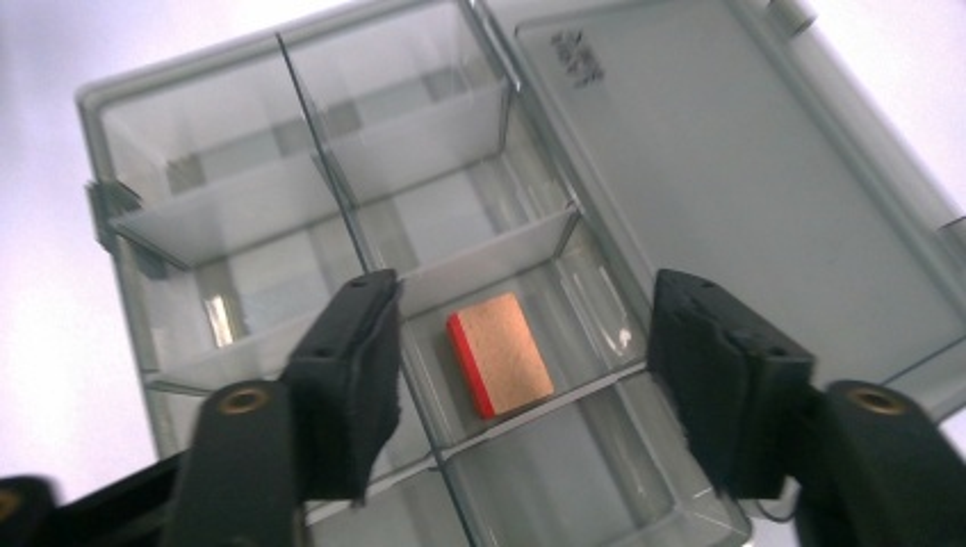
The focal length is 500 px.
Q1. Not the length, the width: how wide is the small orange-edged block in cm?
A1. 2.4 centimeters

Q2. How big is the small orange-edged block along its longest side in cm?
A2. 3.4 centimeters

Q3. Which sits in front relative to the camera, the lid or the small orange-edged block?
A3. The small orange-edged block

